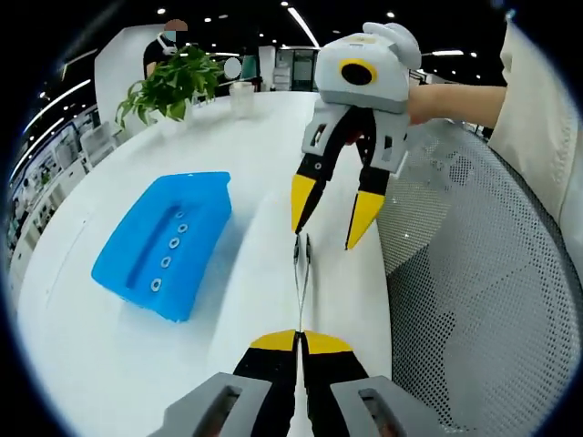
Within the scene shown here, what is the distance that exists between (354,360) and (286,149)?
0.385 meters

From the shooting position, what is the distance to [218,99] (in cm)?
109.9

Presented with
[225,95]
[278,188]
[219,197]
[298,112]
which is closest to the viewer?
[219,197]

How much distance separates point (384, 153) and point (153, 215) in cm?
27.3

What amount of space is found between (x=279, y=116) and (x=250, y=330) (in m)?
0.666

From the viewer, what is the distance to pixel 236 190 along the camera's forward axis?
267mm

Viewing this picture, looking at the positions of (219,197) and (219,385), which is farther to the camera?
(219,197)

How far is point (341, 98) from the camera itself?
0.132 meters

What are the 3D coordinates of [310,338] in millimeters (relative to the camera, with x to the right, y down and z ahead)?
(4, 55, 96)

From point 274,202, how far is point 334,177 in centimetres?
11.6

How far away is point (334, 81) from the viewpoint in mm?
111

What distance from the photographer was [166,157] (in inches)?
14.46

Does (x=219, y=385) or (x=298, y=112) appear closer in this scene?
(x=219, y=385)

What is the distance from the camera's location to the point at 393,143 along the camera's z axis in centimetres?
12.9

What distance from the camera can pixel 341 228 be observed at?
0.739 ft

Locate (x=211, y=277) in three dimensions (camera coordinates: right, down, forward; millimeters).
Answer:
(-90, 39, 173)

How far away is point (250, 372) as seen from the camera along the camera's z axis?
60 mm

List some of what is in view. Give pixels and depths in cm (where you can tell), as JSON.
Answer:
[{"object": "container", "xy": [164, 239], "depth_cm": 19.6}, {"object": "thin metal tweezers", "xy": [296, 251], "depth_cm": 19.8}, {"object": "mesh chair", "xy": [473, 272]}]
